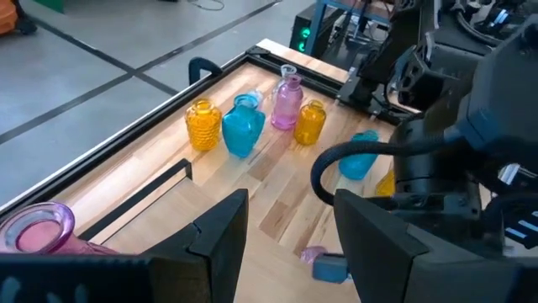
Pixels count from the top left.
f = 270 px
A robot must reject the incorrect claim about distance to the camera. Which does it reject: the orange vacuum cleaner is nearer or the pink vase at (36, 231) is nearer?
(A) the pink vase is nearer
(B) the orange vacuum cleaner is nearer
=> B
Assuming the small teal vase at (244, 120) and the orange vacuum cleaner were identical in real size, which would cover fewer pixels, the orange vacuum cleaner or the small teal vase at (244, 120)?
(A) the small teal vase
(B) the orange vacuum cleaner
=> B
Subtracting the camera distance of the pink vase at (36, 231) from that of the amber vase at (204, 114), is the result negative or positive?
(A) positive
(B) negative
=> A
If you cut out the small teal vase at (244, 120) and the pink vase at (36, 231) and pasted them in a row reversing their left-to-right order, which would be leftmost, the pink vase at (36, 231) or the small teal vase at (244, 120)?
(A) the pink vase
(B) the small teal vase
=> B
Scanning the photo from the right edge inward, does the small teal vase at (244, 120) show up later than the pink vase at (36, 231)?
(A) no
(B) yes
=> A
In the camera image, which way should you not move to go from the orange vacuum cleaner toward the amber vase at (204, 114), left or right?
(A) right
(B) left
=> B
